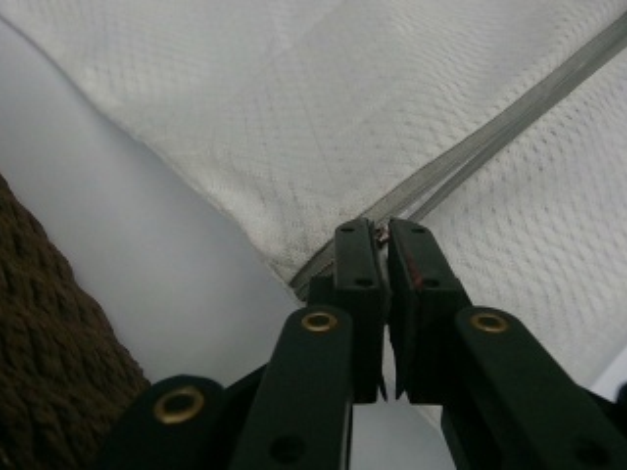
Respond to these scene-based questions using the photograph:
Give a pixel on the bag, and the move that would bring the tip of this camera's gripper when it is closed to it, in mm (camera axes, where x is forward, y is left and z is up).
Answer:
(296, 108), offset (92, 24, 67)

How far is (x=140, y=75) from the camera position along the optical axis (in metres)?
0.228

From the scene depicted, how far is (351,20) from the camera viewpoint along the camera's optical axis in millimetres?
232

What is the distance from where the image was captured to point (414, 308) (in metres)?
0.074

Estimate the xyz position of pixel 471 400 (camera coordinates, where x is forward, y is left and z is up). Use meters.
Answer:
(0.066, -0.025, -0.026)

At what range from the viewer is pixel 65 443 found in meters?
0.089

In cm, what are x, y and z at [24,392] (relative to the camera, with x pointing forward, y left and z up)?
(8.9, 5.9, -3.2)

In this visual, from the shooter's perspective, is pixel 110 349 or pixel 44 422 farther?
pixel 110 349

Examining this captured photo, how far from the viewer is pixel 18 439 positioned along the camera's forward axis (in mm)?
82

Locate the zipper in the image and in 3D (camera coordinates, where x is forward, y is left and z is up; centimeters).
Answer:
(512, 118), at (18.5, -8.9, 5.2)

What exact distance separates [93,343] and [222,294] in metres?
0.050

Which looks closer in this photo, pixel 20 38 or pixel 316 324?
pixel 316 324

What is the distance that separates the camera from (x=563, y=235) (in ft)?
0.542

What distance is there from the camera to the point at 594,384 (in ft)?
0.452

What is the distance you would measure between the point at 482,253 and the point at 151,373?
0.135 meters

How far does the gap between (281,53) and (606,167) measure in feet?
0.549

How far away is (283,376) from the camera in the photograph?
5.9cm

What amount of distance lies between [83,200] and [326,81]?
12.7 cm
